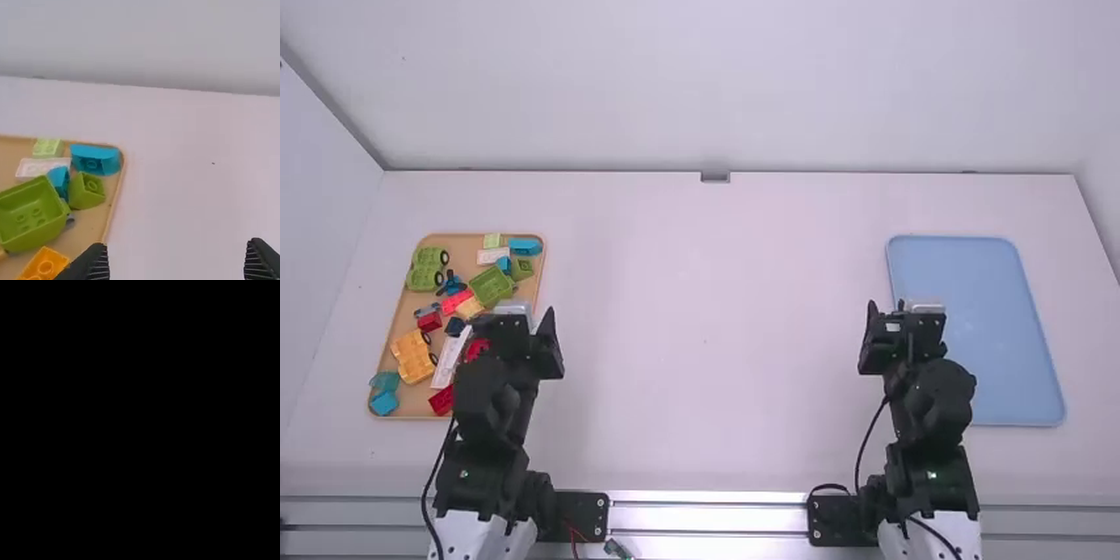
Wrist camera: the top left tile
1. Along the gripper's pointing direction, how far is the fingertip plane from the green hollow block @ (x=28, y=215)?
Estimated 19.1 centimeters.
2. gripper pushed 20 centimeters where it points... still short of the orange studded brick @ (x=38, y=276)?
No
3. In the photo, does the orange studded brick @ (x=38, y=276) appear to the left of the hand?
Yes
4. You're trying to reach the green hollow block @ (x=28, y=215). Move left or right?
That's left.
